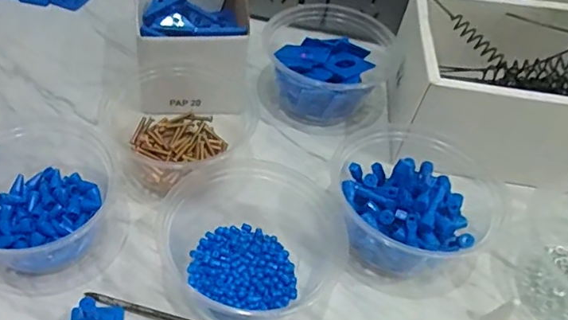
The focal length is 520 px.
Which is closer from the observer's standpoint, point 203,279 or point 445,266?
point 203,279

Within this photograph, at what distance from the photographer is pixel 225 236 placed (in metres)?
0.37

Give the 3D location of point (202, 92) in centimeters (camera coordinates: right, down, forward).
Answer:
(-7.3, -5.9, 45.7)

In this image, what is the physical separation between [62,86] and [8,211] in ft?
0.53

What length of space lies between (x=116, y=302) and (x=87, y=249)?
0.05m

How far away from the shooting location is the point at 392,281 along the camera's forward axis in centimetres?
38.2

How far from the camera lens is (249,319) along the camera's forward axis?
0.34 metres

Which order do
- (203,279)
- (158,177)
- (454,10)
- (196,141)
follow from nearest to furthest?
(203,279) < (158,177) < (196,141) < (454,10)

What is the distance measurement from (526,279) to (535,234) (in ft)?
0.13

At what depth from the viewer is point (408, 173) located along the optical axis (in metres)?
0.39

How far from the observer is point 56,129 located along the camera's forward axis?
16.78 inches

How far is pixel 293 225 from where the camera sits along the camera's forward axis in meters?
0.40

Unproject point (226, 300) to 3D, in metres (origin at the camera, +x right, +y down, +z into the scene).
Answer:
(-0.039, 0.094, 0.337)

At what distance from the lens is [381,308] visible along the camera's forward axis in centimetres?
36.5

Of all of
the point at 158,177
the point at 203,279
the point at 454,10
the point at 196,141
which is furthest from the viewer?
the point at 454,10

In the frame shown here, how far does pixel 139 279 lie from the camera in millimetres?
348

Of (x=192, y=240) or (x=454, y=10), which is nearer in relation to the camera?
(x=192, y=240)

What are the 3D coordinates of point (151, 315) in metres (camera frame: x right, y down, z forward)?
(-0.087, 0.103, 0.326)

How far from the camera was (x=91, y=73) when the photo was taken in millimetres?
488

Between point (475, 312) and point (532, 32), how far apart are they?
25.3 centimetres

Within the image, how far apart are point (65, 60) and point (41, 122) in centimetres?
8.9

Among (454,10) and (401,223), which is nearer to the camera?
(401,223)

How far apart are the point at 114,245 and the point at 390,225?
0.640 feet
